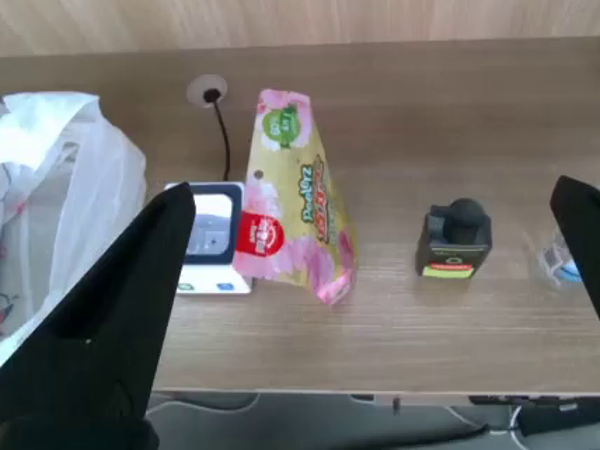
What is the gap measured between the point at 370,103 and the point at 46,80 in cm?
45.9

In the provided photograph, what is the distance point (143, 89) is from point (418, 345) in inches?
20.12

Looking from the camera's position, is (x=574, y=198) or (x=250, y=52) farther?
(x=250, y=52)

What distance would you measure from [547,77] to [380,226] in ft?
1.069

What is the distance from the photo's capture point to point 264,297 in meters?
0.522

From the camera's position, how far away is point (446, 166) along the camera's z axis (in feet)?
1.865

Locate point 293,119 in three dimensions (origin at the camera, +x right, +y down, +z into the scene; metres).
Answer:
(-0.005, -0.096, 0.418)

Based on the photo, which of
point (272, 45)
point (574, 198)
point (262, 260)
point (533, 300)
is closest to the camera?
point (574, 198)

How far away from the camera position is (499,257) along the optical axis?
50.8cm

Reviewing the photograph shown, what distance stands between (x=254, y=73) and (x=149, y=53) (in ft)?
0.529

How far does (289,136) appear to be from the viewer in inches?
16.16

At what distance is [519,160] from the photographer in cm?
55.9

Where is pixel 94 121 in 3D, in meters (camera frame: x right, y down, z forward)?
(-0.227, -0.116, 0.527)

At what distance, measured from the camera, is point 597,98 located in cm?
58.3

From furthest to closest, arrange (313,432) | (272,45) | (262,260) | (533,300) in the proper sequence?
(313,432) > (272,45) > (533,300) > (262,260)

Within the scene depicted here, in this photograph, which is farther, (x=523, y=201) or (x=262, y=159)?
(x=523, y=201)

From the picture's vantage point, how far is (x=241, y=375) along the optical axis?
490 mm

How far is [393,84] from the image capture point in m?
0.627

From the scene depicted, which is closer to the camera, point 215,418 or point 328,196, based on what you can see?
point 328,196

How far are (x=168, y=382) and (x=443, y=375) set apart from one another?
0.286 meters

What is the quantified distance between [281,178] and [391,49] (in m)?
0.366

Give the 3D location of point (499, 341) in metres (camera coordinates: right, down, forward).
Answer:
(0.210, 0.122, 0.469)

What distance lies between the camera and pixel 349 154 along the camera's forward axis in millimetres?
590
